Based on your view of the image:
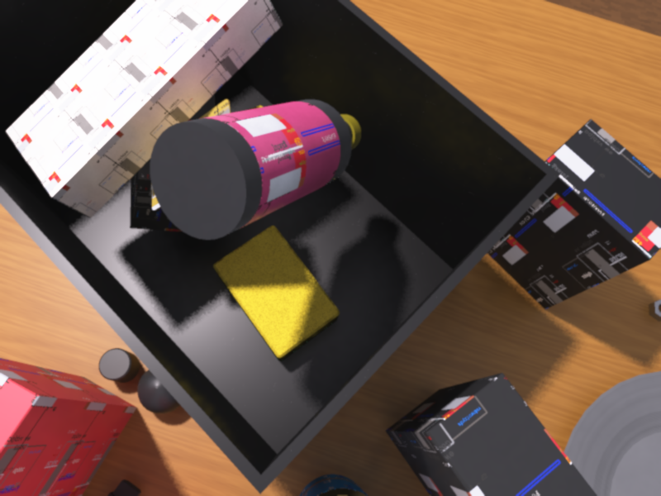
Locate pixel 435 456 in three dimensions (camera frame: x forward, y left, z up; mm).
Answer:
(352, -69, -139)

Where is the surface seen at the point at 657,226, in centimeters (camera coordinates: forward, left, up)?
(38.5, -23.8, 1.6)

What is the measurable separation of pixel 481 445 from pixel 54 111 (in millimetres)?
371

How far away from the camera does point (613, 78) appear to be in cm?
63.5

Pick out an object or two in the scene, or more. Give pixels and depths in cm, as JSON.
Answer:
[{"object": "cylinder", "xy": [119, 365], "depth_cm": 46.9}, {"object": "bottle", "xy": [248, 164], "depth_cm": 26.9}, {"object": "sponge", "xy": [277, 293], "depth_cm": 49.2}, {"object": "box", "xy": [584, 221], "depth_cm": 40.3}]

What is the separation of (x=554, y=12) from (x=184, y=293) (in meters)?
0.56

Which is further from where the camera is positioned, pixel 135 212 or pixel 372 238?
pixel 372 238

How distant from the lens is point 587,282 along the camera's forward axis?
0.45 meters

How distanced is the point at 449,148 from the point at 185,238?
28.3 centimetres

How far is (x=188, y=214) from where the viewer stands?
28.9cm

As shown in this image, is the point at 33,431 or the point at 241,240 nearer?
the point at 33,431

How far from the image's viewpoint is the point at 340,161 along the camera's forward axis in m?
0.37

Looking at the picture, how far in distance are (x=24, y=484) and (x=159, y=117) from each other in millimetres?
257

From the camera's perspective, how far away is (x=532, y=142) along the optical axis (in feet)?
1.97

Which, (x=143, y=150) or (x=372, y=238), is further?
(x=372, y=238)

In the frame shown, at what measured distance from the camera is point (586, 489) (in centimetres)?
32.8

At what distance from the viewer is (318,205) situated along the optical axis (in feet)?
1.83

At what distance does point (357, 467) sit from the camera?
481 mm
